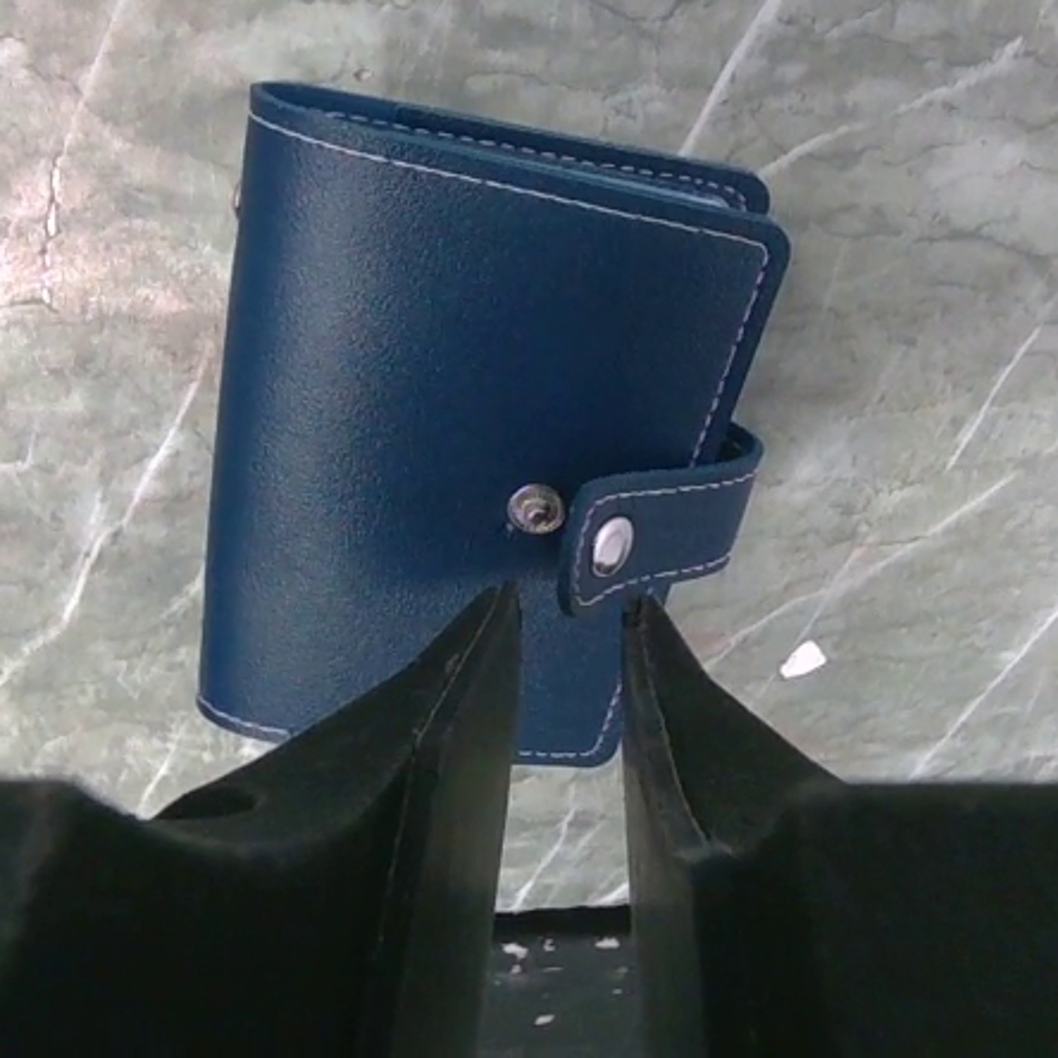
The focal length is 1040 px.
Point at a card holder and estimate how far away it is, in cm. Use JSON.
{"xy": [506, 282], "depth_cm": 14.3}
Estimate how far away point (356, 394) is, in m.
0.148
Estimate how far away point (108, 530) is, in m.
0.170
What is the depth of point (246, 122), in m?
0.144
